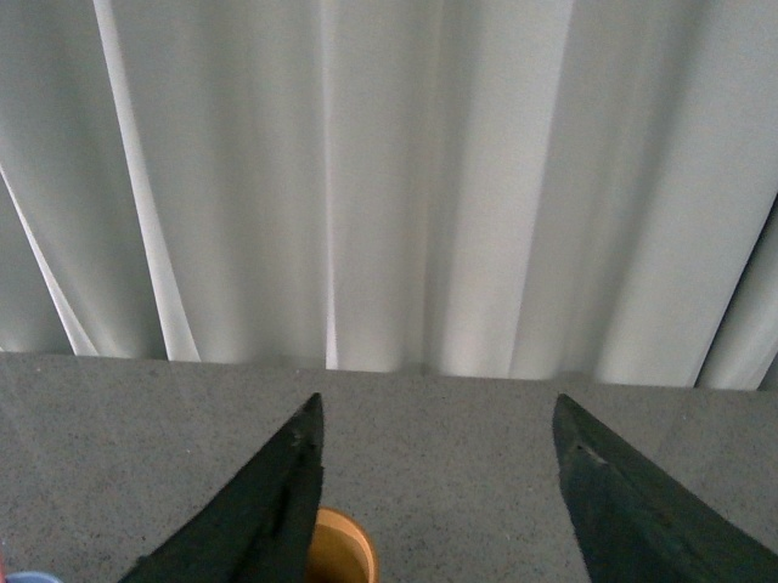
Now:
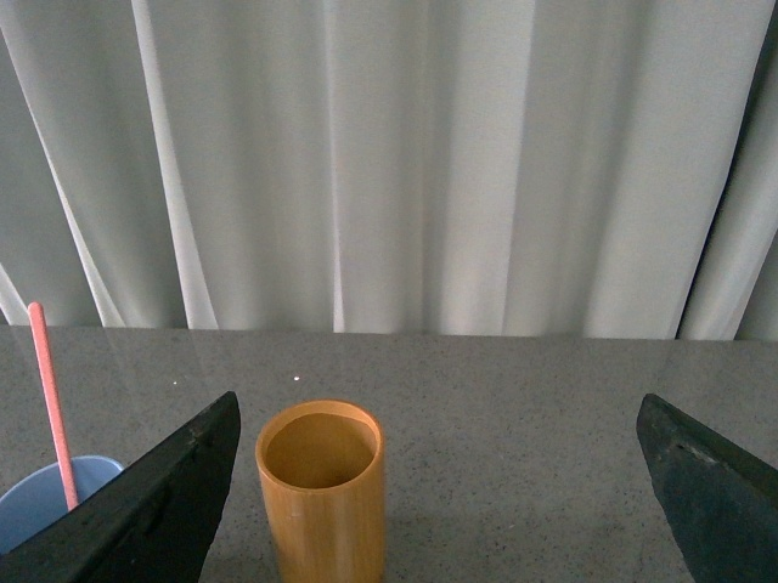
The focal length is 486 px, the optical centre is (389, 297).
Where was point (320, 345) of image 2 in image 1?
[310, 385]
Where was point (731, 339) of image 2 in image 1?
[755, 390]
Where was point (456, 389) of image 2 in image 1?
[458, 446]
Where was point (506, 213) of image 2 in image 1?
[520, 253]
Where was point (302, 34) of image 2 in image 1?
[295, 48]
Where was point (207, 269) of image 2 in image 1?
[187, 301]
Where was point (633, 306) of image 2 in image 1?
[652, 353]
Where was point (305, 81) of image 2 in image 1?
[298, 101]
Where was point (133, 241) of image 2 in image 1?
[105, 267]
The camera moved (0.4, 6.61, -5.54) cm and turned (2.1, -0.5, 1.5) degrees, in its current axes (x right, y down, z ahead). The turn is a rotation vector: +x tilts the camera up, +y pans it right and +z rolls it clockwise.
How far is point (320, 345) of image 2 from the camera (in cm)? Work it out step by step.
Match in image 1: (310, 385)
Lens distortion: small
With the camera's turn undone = (310, 385) rotated by (-2.1, 0.5, -1.5) degrees = (316, 405)
Disparity in y = 405 - 345 = 60 px
Pixels from centre = 405 - 297 = 108 px
Depth = (focal length * move down - pixels from centre * move ahead) / disparity = (486 * 6.61 - 108 * (-5.54)) / 60 = (3212.46 - (-598.32)) / 60 = 3810.78 / 60 = 63.5 cm
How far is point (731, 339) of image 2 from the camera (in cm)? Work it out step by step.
Match in image 1: (755, 390)
Lens distortion: small
With the camera's turn undone = (755, 390) rotated by (-2.1, 0.5, -1.5) degrees = (767, 399)
Disparity in y = 399 - 339 = 60 px
Pixels from centre = 399 - 297 = 102 px
Depth = (focal length * move down - pixels from centre * move ahead) / disparity = (486 * 6.61 - 102 * (-5.54)) / 60 = (3212.46 - (-565.08)) / 60 = 3777.54 / 60 = 63.0 cm
